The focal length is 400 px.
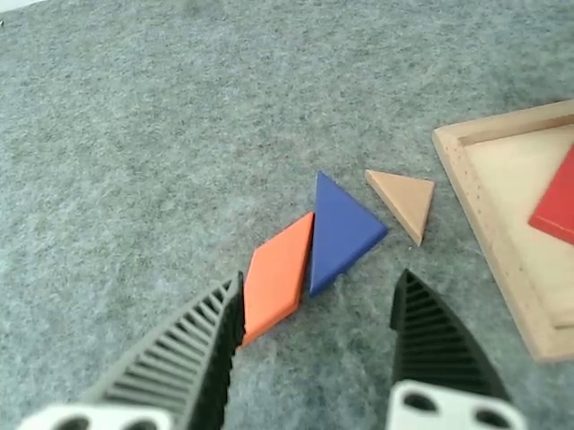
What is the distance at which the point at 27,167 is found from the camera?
0.847 ft

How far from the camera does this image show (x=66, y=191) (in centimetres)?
24.2

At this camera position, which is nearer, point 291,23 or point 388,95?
point 388,95

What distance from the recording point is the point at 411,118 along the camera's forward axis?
0.744 feet

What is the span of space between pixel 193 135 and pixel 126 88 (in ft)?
0.234

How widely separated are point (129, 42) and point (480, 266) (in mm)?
281

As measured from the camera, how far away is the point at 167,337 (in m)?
0.097

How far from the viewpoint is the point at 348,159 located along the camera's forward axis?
22.0 centimetres

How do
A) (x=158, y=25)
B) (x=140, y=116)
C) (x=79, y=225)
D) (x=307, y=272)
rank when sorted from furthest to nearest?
1. (x=158, y=25)
2. (x=140, y=116)
3. (x=79, y=225)
4. (x=307, y=272)

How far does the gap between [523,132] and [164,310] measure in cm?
19.9

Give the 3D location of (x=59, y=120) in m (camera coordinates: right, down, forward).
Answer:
(-0.152, -0.063, 0.273)

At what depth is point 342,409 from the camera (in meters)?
0.160

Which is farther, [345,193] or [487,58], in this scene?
[487,58]

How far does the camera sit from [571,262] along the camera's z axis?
0.565 feet

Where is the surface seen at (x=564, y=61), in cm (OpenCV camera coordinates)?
(15.8, -8.7, 22.9)

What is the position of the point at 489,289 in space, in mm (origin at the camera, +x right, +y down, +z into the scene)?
(87, 32, 175)

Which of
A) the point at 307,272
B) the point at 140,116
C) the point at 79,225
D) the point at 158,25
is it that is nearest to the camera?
the point at 307,272

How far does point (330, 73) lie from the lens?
0.255 metres

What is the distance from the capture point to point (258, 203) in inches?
8.45

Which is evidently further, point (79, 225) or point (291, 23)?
point (291, 23)

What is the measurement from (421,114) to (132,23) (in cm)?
23.1

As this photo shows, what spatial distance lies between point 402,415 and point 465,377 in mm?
19

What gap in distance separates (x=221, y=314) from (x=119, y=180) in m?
0.164
